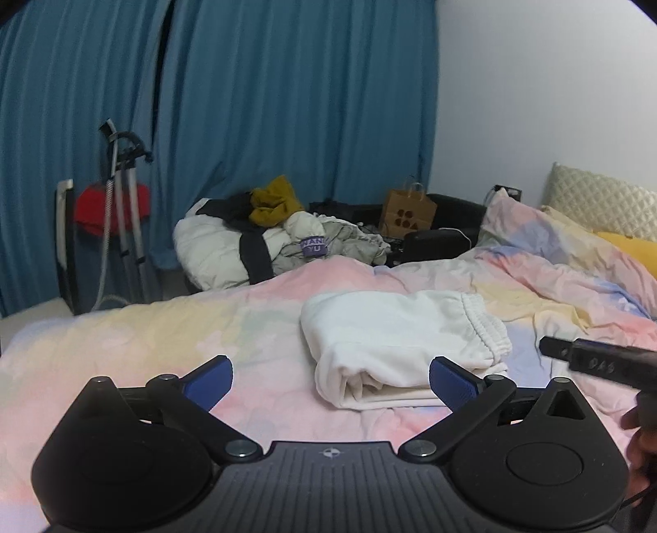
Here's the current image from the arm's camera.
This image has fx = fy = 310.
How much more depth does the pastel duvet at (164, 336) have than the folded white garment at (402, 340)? 6.9 cm.
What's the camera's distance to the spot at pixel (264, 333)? 54.2 cm.
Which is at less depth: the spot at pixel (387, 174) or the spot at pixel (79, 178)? The spot at pixel (79, 178).
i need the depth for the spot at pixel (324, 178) 164.0 cm.
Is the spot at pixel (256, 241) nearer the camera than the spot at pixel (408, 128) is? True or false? True.
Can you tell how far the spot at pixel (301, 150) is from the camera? 151.4 cm.
